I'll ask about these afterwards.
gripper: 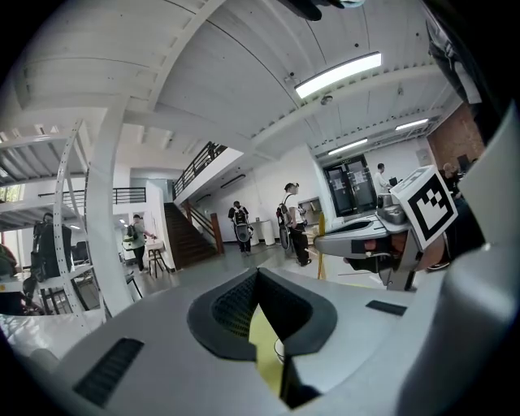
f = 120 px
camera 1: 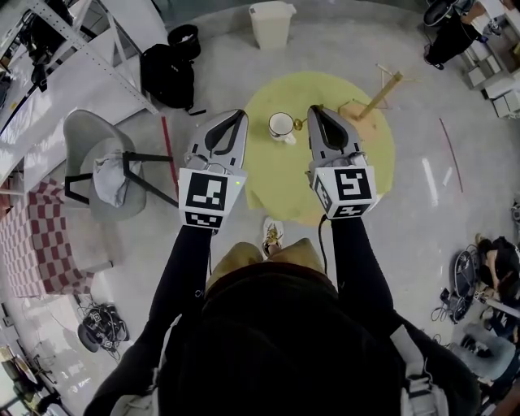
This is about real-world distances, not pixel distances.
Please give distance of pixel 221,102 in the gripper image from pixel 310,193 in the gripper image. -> Close to 2.79 meters.
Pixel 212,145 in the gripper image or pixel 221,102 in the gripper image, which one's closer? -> Pixel 221,102 in the gripper image is closest.
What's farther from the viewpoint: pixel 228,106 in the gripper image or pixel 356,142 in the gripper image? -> Pixel 356,142 in the gripper image.
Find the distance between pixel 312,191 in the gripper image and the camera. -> It's about 3.04 meters away.
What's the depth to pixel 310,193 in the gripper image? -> About 3.10 meters from the camera.
